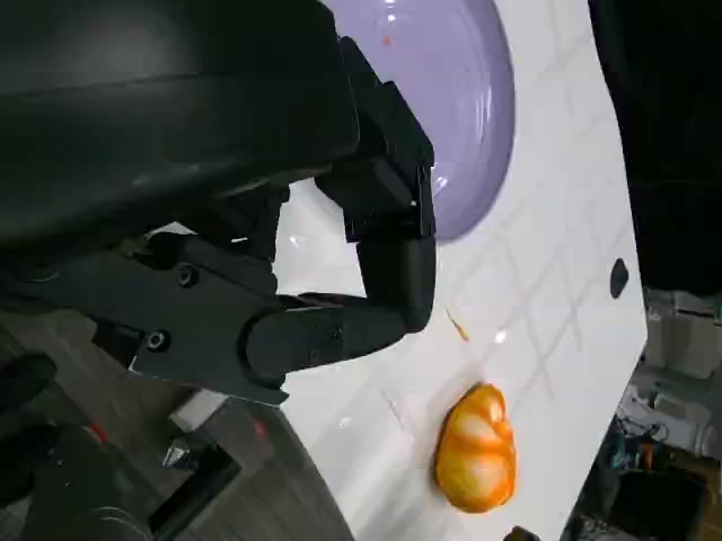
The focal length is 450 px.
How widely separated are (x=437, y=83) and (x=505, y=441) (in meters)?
0.30

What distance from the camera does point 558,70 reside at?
0.46 meters

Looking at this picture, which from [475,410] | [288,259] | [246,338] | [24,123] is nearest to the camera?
[24,123]

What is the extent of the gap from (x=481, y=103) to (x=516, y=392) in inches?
11.72

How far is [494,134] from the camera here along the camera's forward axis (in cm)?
36.3

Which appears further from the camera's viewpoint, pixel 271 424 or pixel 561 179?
pixel 561 179

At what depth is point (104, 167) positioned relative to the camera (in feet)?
0.18

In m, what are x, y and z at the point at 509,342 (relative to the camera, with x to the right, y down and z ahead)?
(0.145, 0.071, 0.452)

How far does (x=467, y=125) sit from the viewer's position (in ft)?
1.15

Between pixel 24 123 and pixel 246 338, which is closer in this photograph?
pixel 24 123

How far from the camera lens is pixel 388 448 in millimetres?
350

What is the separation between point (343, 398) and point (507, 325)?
8.18 inches

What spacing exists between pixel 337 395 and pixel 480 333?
16.6 cm

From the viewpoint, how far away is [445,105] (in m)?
0.33

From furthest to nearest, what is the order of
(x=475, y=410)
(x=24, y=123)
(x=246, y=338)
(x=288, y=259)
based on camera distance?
1. (x=475, y=410)
2. (x=288, y=259)
3. (x=246, y=338)
4. (x=24, y=123)

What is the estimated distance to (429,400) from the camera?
37.6 centimetres

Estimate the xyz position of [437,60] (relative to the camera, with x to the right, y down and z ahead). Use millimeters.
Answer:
(51, -156, 324)

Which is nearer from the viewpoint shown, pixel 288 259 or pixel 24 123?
pixel 24 123

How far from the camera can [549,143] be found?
1.521ft

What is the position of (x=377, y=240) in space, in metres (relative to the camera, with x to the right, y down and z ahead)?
(0.003, -0.010, 0.136)

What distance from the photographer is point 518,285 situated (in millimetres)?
451

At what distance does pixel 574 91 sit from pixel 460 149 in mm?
231

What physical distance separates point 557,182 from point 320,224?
32.1cm
